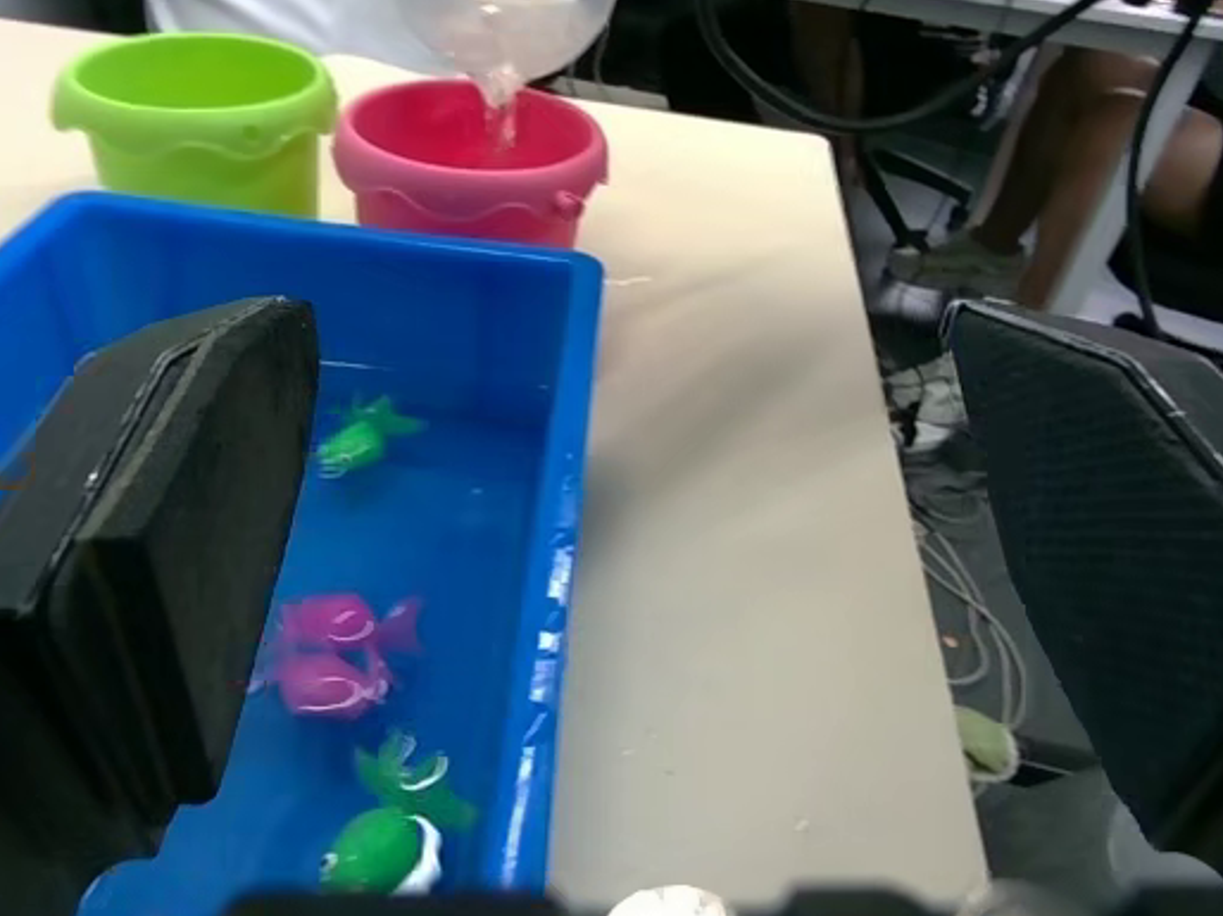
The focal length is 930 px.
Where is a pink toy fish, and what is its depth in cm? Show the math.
Location: (339, 619)
Edge pixels: (281, 620), (414, 625)
Size in the image = √((414 - 281)² + (625 - 620)²) = 133 px
True size ≈ 3.4 cm
Depth = focal length · true size / size in the image = 930 · 3.4 / 133 = 23.8 cm
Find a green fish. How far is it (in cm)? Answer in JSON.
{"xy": [369, 424], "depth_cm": 31.8}
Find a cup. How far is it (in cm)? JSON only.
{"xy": [217, 151], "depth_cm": 35.4}
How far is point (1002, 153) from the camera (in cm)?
149.8
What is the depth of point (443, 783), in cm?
20.7
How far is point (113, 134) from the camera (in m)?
0.354
